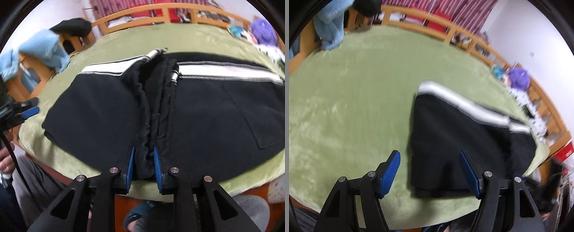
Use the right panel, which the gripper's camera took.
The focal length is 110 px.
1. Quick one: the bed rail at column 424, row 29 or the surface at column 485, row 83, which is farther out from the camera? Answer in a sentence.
The bed rail at column 424, row 29 sits farther back.
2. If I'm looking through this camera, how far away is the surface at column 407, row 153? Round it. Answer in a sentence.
The camera is 0.18 m from the surface at column 407, row 153.
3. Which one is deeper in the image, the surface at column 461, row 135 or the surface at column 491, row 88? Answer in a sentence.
The farther one is the surface at column 491, row 88.
